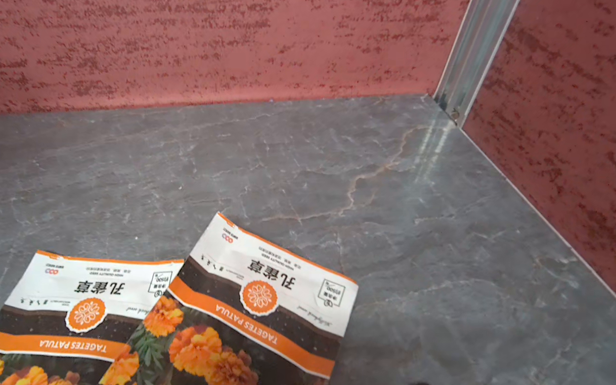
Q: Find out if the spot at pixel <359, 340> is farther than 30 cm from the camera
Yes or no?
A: No.
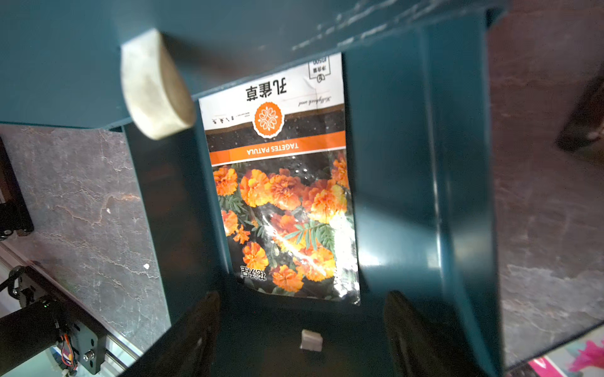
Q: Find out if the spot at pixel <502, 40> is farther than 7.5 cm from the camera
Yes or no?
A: Yes.
